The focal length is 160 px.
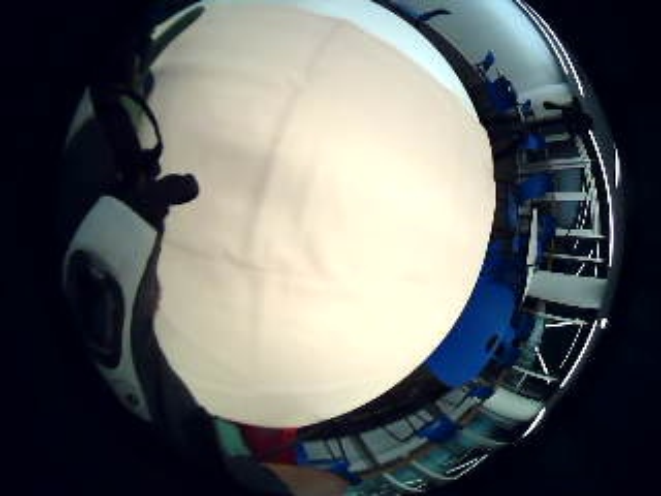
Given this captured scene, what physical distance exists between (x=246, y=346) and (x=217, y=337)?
1.41 inches

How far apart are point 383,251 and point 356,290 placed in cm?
5.5

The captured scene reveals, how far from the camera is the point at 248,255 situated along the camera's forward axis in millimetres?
136

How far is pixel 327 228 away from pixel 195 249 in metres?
0.135

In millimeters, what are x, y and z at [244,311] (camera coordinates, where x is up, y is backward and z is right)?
(-76, -139, -95)

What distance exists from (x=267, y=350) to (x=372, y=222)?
0.195 meters

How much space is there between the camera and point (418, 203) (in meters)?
0.181

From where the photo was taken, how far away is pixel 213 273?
0.126 meters

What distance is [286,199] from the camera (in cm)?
14.0

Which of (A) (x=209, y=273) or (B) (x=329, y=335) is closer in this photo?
(A) (x=209, y=273)

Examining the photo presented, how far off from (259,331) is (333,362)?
0.114 m

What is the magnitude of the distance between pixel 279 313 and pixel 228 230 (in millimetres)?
99

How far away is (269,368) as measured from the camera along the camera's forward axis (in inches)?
6.02

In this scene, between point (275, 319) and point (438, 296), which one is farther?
point (438, 296)

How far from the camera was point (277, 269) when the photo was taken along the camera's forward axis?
14.6cm

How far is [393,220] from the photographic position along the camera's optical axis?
0.569 feet

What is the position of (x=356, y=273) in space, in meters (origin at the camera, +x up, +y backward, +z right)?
(-0.039, -0.171, 0.023)

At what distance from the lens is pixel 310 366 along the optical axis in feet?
0.562

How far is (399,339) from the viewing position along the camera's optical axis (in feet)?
0.696

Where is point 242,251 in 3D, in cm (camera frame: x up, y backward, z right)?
(-1.2, -13.4, -8.8)
